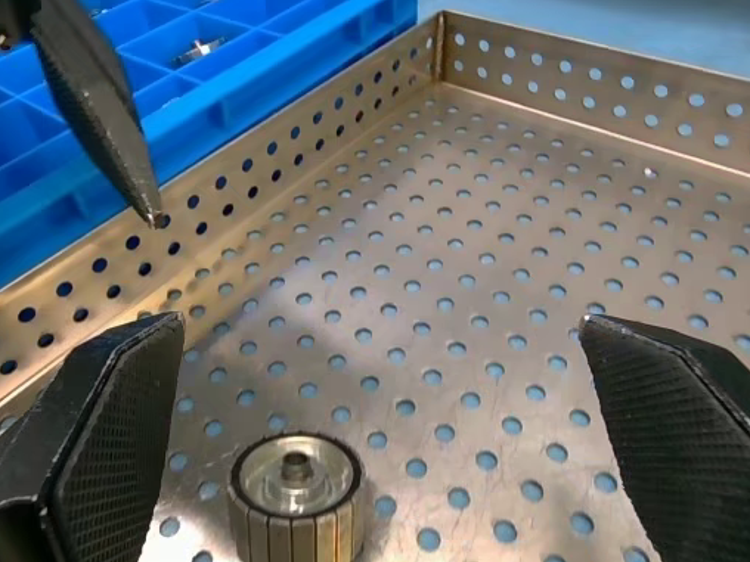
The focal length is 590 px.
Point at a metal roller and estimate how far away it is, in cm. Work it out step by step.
Pixel: (297, 494)
Edge pixels: (229, 509), (362, 509)
Size in the image = 362 - 229 = 133 px
Physical size ≈ 3.3 cm
Distance from the camera = focal length × physical size / size in the image = 590 × 3.3 / 133 = 14.6 cm
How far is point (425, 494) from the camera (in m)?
0.172
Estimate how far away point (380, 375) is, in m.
0.202
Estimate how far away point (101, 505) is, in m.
0.066
